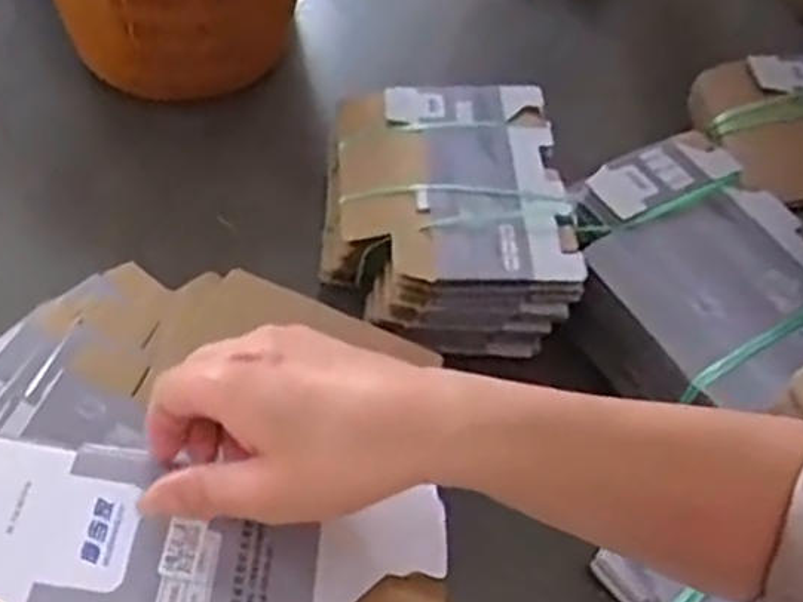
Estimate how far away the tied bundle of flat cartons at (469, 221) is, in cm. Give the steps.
Edge pixels: (452, 87), (452, 354)
Actual size: about 32.9 cm
Apparent size = 354 - 87 = 267 px
Focal length: about 900 px
Depth = focal length * actual size / apparent size = 900 * 32.9 / 267 = 110.9 cm
